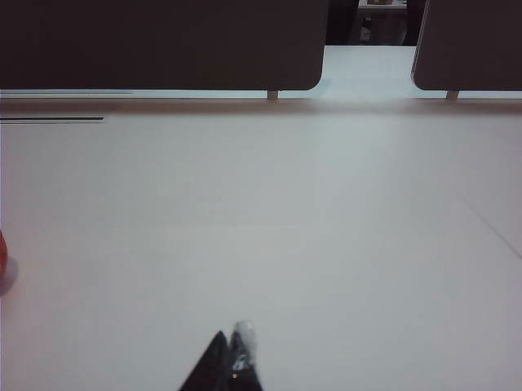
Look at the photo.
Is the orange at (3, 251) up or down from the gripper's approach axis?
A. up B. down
B

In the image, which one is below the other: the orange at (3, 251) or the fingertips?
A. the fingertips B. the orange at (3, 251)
A

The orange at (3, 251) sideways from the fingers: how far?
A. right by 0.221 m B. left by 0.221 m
B

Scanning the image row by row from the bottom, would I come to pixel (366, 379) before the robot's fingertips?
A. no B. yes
B

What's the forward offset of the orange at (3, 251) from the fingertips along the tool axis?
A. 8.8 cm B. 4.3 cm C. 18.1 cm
C

